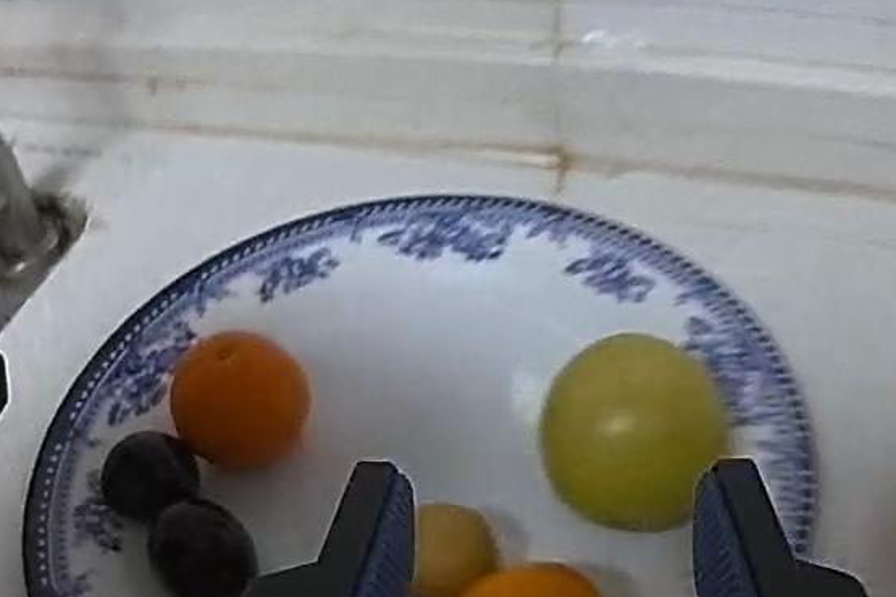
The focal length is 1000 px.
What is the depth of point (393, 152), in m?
0.389
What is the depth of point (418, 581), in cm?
21.8
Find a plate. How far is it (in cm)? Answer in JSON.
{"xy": [435, 317], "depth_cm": 30.6}
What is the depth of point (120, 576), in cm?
22.9
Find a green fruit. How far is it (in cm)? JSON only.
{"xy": [632, 425], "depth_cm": 22.4}
